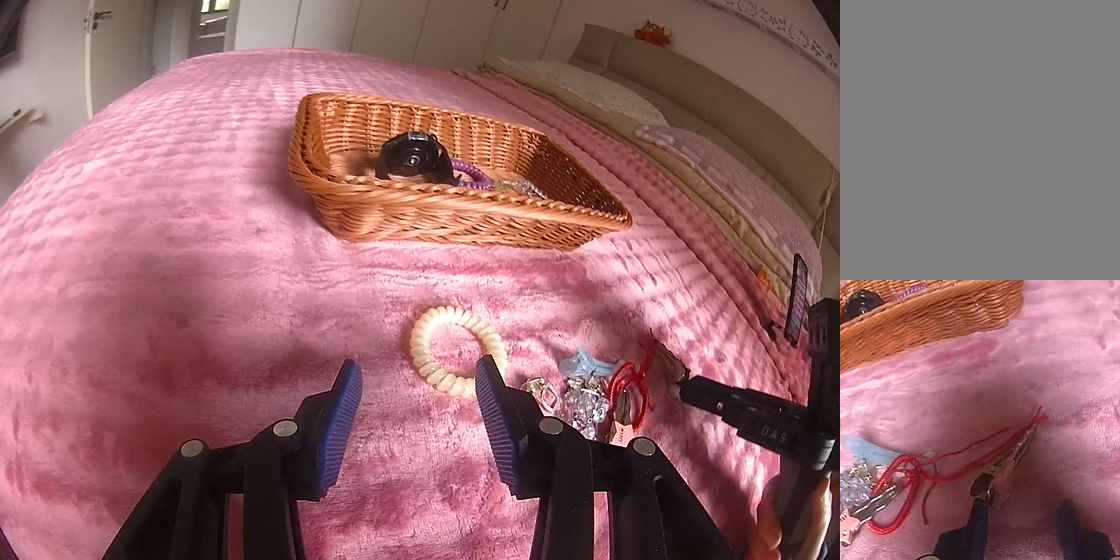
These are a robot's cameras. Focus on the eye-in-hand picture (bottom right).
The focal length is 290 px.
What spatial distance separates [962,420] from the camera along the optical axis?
0.598 feet

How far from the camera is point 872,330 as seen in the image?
0.225m

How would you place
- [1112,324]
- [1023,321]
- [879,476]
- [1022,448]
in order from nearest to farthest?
[1022,448] → [879,476] → [1112,324] → [1023,321]

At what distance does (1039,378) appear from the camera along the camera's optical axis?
18.2 cm

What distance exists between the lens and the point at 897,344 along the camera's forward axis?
0.852 feet

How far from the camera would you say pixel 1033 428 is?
0.158 meters

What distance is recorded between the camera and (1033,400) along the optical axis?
0.563 feet

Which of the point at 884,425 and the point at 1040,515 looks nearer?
the point at 1040,515

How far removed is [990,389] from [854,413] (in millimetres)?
121

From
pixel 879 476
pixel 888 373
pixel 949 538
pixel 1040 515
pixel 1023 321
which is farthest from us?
pixel 888 373

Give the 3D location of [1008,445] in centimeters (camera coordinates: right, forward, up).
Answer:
(1.5, 15.7, -1.4)

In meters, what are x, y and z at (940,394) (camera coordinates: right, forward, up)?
(-0.028, 0.206, 0.018)

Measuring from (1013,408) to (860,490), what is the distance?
0.359 ft

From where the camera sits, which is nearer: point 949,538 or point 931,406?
point 949,538

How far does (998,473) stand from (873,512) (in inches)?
3.03

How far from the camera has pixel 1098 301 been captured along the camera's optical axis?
0.728ft

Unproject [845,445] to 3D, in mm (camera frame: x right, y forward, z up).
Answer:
(-105, 209, -18)

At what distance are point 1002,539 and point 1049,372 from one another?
0.109 metres

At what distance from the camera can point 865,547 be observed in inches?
5.76

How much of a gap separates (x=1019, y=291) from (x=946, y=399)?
0.344ft

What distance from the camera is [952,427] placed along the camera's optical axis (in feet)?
0.595

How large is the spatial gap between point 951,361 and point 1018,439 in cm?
10.3

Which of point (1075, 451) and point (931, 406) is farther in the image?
point (931, 406)
